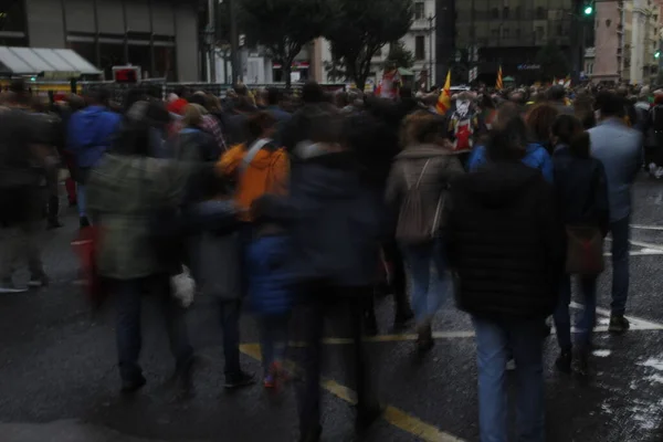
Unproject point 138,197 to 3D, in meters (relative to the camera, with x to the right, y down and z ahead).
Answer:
(-1.18, -0.15, 5.33)

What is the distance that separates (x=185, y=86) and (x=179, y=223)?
1516cm

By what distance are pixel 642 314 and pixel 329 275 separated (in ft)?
13.6

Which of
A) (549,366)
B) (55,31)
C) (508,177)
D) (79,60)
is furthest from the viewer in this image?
(55,31)

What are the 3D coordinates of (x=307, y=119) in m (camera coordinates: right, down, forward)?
(-0.14, -0.60, 5.13)

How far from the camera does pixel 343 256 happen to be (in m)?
4.50

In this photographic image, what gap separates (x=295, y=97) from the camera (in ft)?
43.4

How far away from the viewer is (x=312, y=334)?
4.71 m

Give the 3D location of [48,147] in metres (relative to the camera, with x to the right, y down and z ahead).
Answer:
(-3.02, -0.78, 9.26)

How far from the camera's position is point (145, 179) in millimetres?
5312

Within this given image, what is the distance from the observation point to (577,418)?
17.1ft

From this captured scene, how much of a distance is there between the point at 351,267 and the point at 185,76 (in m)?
37.9

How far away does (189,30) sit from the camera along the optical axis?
41.2m

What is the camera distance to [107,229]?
17.8 ft

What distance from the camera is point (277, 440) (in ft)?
16.2

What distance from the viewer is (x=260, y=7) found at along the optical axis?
45219 millimetres

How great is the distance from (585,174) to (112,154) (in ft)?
9.97

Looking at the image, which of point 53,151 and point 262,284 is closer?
point 262,284

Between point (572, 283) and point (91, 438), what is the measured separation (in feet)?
16.8

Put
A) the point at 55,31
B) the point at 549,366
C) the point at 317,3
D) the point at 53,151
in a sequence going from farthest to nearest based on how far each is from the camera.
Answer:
the point at 317,3 → the point at 55,31 → the point at 53,151 → the point at 549,366

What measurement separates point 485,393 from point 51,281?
6.16 meters

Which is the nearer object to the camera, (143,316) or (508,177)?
(508,177)

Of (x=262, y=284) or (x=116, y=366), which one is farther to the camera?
(x=116, y=366)
